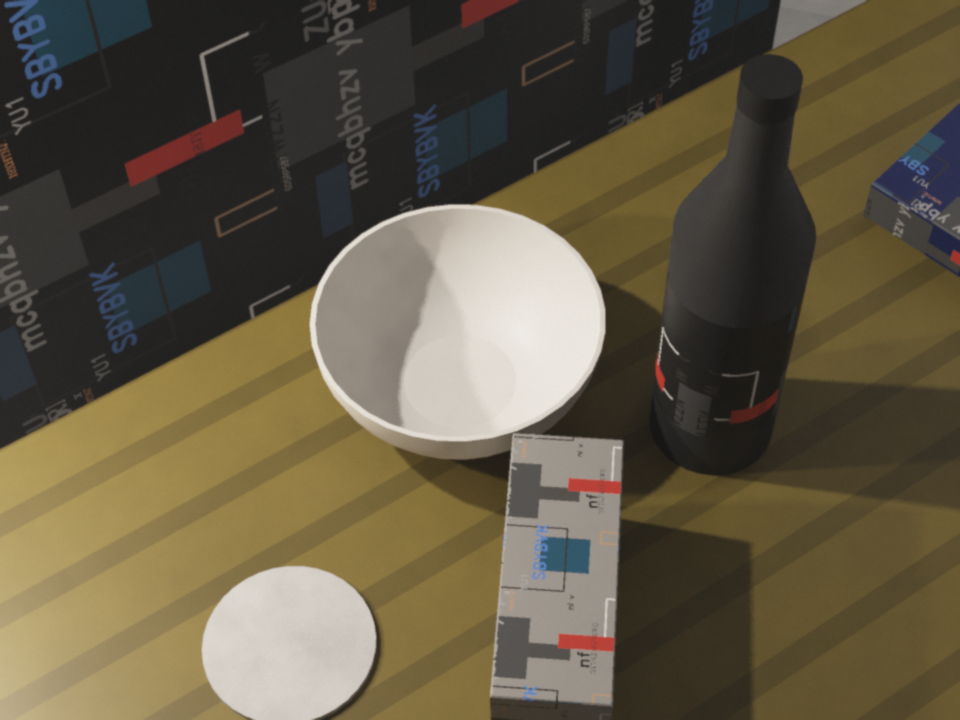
How much more distant than the box at (558, 580) is the bowl at (457, 329)?
[A] 87 mm
[B] 58 mm
[C] 131 mm
[D] 197 mm
Answer: [D]
Let me know the depth of the spot at pixel (423, 346).
[A] 1108 mm
[B] 2115 mm
Answer: [A]
Distance of the coaster at (289, 645) from the lens?
[A] 666 mm
[B] 2163 mm
[C] 1461 mm
[D] 987 mm
Answer: [D]
What's the z-distance of the bottle at (735, 286) from the camera?
[A] 904 mm
[B] 1613 mm
Answer: [A]
Please verify whether the lens is less than 700 mm from the spot at pixel (532, 318).
[A] No
[B] Yes
Answer: [A]
